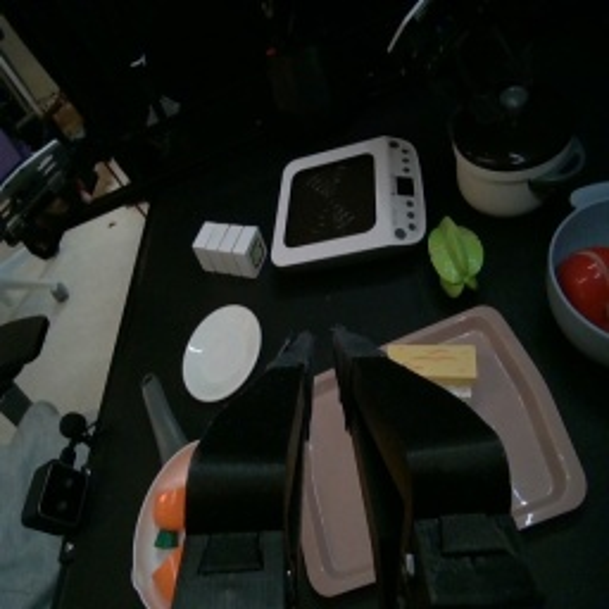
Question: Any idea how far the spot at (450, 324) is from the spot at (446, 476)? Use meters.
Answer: Straight-line distance, the spot at (450, 324) to the spot at (446, 476): 0.31 m.

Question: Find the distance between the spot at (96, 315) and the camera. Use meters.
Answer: The spot at (96, 315) appears at a camera distance of 1.73 m.

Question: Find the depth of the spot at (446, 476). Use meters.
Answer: From the look of it, the spot at (446, 476) is 0.07 m from the camera.

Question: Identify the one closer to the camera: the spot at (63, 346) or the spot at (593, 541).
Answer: Between the spot at (63, 346) and the spot at (593, 541), the lens is nearest to the spot at (593, 541).

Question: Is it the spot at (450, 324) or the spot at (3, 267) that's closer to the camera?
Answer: Out of the spot at (450, 324) and the spot at (3, 267), closest to the camera is the spot at (450, 324).

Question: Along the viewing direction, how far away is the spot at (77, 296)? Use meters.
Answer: The distance from the camera to the spot at (77, 296) is 1.86 m.

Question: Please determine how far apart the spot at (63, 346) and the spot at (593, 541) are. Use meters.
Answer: The real-world distance between the spot at (63, 346) and the spot at (593, 541) is approximately 1.94 m.

